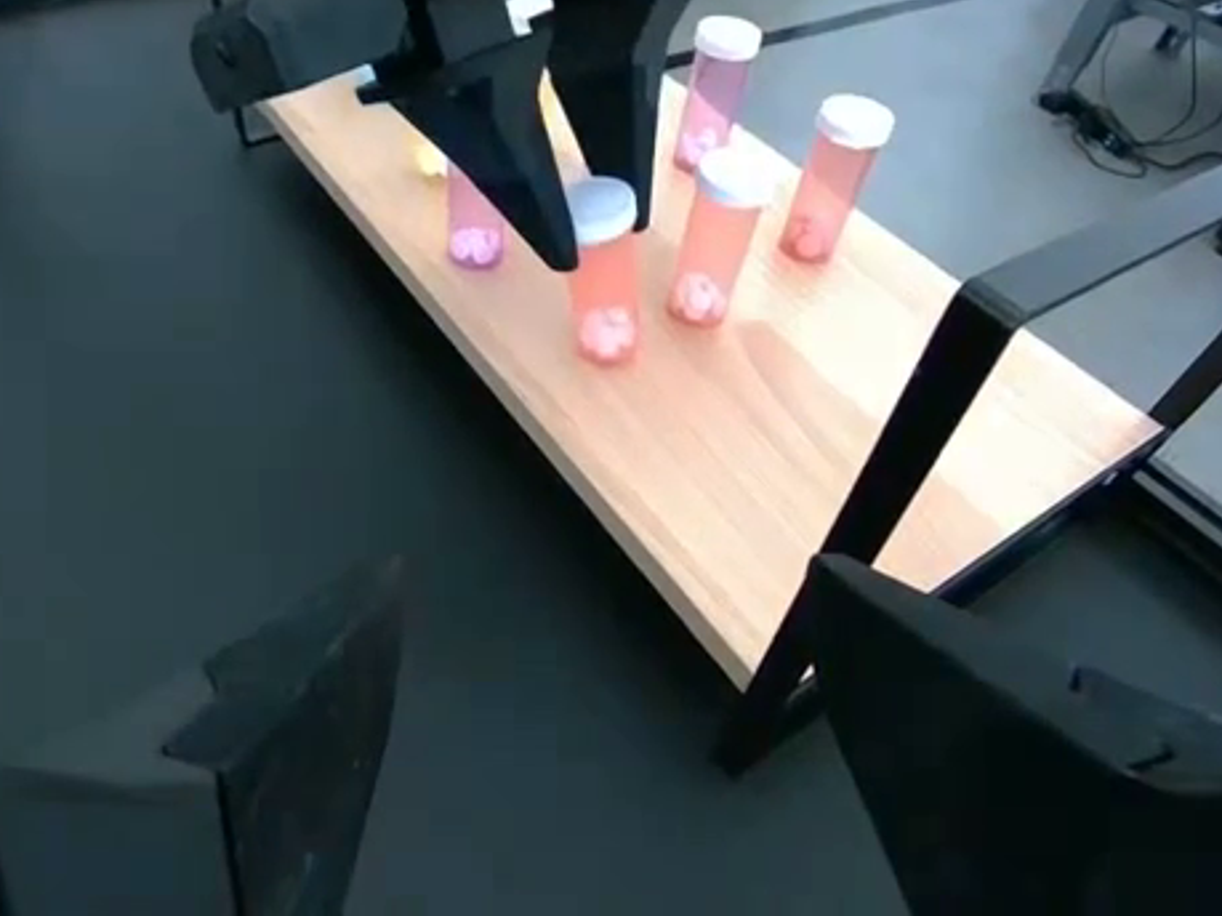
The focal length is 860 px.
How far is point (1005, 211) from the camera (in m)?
1.986
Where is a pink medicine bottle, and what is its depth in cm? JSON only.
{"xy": [730, 38], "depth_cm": 35.3}
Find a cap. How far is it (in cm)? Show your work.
Location: (853, 118)
Endpoints: (818, 121), (893, 121)
Size in pixels = 893 - 818 = 75 px
True size ≈ 2.9 cm
Depth = focal length · true size / size in pixels = 860 · 2.9 / 75 = 33.3 cm
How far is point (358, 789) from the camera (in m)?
0.086
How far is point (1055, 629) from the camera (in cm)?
29.6
